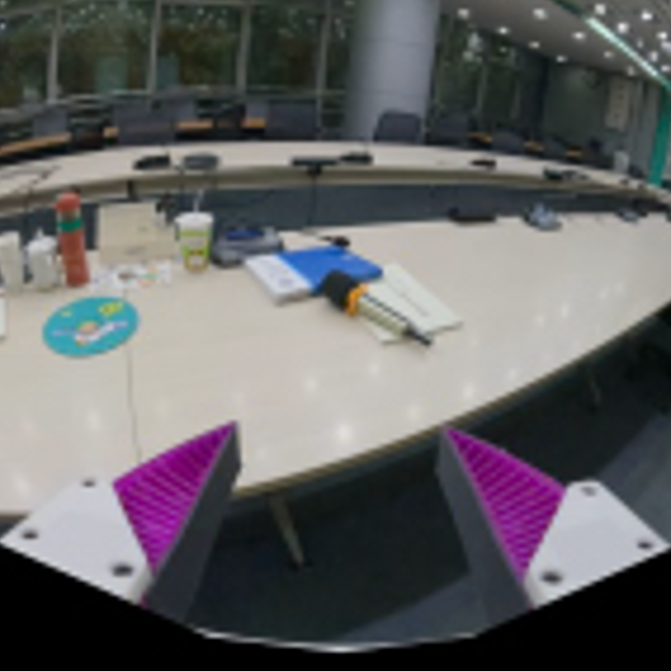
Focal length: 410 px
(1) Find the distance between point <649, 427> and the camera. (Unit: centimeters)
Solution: 164.2 cm
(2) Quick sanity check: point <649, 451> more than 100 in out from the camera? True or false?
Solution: False
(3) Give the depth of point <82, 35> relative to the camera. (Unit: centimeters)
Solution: 336.1 cm
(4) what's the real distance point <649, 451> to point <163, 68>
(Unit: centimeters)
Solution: 621.5 cm
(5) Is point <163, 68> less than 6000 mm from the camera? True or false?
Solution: True
